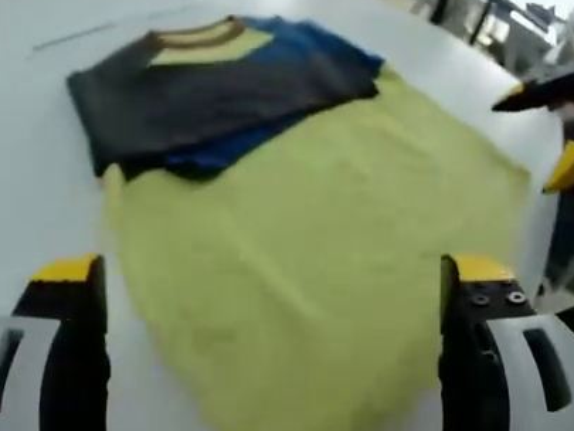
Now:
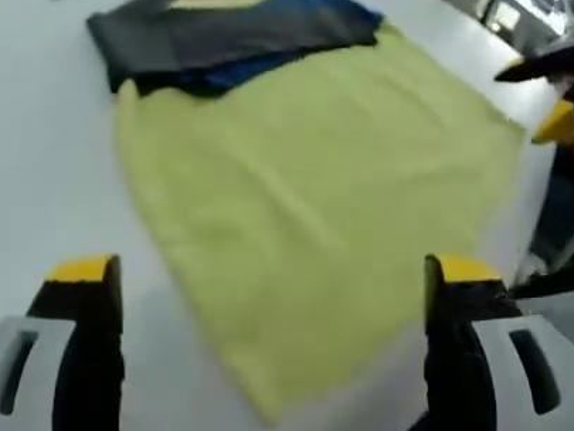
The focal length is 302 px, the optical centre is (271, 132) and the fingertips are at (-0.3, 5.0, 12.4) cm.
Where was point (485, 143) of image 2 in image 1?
[489, 198]
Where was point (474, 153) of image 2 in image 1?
[478, 212]
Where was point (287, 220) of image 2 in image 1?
[288, 316]
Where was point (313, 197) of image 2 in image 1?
[314, 287]
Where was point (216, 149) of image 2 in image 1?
[211, 244]
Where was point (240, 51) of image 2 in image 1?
[232, 120]
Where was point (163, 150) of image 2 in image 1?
[155, 248]
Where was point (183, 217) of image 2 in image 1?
[182, 322]
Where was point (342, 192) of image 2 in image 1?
[345, 280]
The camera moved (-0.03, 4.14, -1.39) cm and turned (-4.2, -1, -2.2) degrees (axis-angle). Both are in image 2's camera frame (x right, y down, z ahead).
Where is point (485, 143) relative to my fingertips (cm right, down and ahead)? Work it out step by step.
Same point in image 1: (489, 198)
Lens distortion: too large to triangulate
Estimated depth ≈ 23.8 cm
Right of the camera ≈ 20.7 cm
Down from the camera ≈ 1.1 cm
From the fingertips = (right, down, depth) − fingertips = (20.7, 1.1, 23.8) − (-0.3, 5.0, 12.4) = (21.0, -3.9, 11.4) cm
Is that point where the fingertips would close? no
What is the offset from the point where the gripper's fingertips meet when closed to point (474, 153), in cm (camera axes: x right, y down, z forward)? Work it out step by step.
Same point in image 1: (478, 212)
Lens distortion: too large to triangulate
Estimated depth ≈ 22.5 cm
Right of the camera ≈ 18.1 cm
Down from the camera ≈ 1.9 cm
From the fingertips = (right, down, depth) − fingertips = (18.1, 1.9, 22.5) − (-0.3, 5.0, 12.4) = (18.4, -3.1, 10.1) cm
Is that point where the fingertips would close? no
